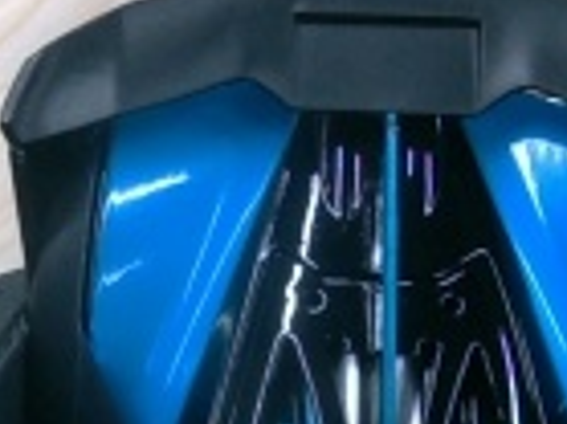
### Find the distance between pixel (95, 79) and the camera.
3 in

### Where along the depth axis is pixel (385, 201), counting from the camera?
3 in

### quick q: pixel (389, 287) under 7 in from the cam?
Yes

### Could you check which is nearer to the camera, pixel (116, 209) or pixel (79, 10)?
Pixel (116, 209)

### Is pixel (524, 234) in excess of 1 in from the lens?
Yes

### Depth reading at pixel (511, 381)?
3 in

